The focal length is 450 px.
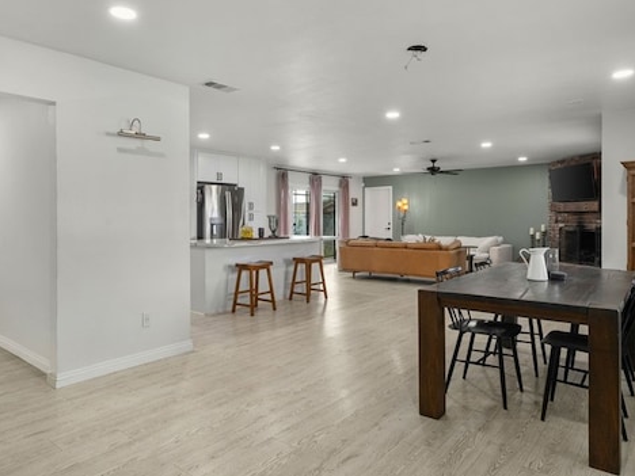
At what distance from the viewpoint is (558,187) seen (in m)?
9.33

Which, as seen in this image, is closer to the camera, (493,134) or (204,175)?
(493,134)

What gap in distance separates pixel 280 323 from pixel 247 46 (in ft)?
10.8

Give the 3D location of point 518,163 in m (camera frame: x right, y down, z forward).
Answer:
(4.79, -1.79, 10.62)

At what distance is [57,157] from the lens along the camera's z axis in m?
3.35

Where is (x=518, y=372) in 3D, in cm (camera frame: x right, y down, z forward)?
(147, 98, 331)

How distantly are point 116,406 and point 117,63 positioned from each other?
263cm

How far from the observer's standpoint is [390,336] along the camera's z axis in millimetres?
4852

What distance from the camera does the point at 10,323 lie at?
168 inches

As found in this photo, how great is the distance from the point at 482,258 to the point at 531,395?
278 inches

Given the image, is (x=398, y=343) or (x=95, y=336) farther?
(x=398, y=343)

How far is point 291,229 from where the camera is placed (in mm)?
11032

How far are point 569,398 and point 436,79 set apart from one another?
2786mm

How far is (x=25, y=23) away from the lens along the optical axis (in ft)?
9.17

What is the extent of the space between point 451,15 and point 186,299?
3.26 m

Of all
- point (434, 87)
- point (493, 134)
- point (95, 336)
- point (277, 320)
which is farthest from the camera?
point (493, 134)

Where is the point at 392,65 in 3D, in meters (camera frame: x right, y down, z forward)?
(0.62, -1.43, 3.64)

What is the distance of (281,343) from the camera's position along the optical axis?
458cm

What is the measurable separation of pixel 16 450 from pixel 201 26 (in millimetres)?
2766

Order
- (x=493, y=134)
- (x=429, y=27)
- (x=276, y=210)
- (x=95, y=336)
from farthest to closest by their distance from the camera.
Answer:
(x=276, y=210) → (x=493, y=134) → (x=95, y=336) → (x=429, y=27)

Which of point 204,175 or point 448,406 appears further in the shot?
point 204,175

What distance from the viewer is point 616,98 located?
4.70 m

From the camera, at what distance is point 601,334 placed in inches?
92.7
